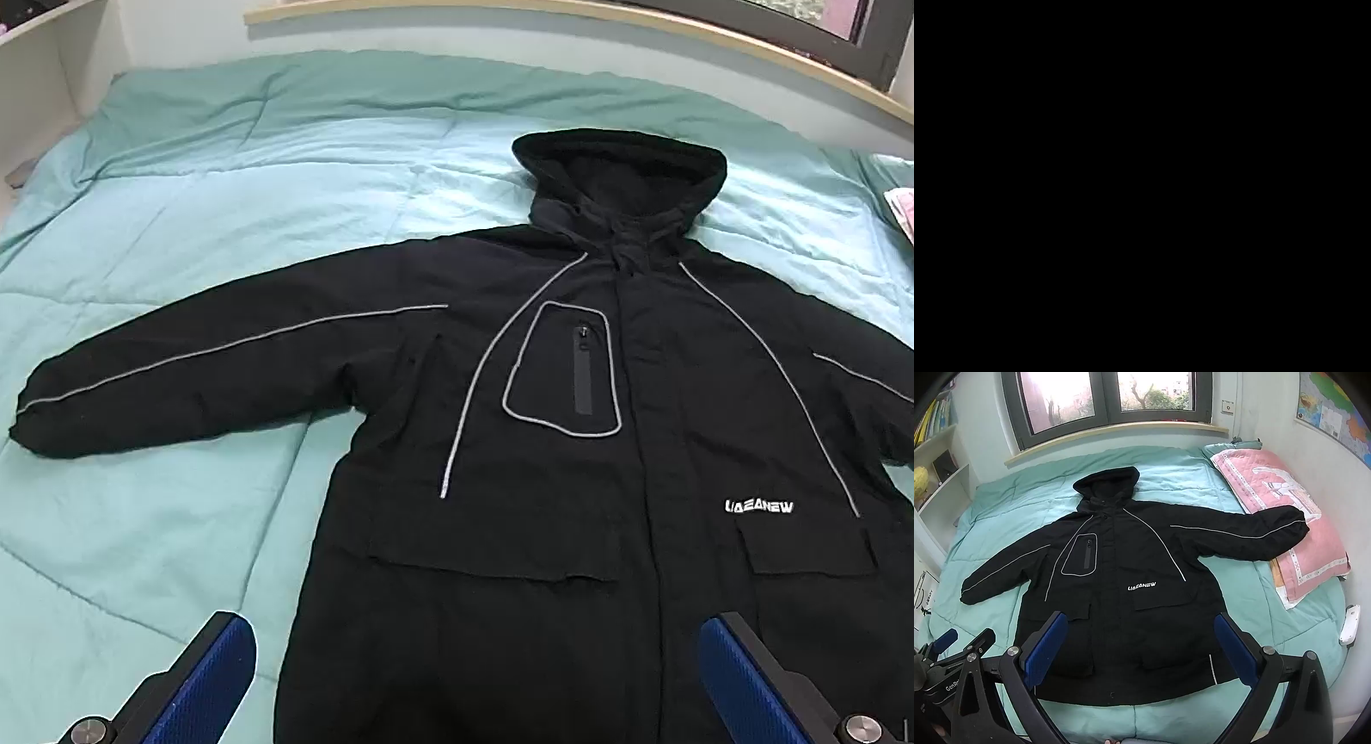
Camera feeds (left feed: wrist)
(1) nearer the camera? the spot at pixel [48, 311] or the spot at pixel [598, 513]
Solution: The spot at pixel [598, 513]
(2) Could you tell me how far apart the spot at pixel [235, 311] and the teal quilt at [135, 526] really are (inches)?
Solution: 9.1 in
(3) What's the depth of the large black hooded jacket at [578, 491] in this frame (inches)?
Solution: 15.1 in
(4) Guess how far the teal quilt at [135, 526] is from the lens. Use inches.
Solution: 14.5 in
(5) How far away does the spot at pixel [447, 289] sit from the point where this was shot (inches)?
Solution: 20.6 in
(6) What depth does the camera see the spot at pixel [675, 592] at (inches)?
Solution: 12.8 in
